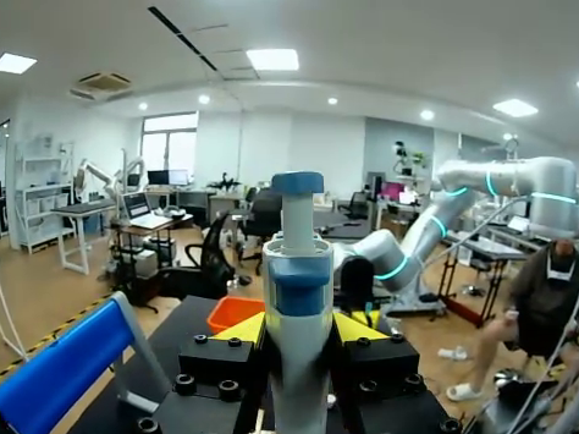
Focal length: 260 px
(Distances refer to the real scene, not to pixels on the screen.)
point-to-point distance pixel column 93, row 199–pixel column 263, row 203 = 240cm.
point-to-point distance pixel column 269, row 164–pixel column 152, row 158 = 297cm.
point-to-point distance pixel column 430, row 131–pixel column 433, row 82 = 250cm.
pixel column 152, row 158 depth from viewpoint = 560cm.
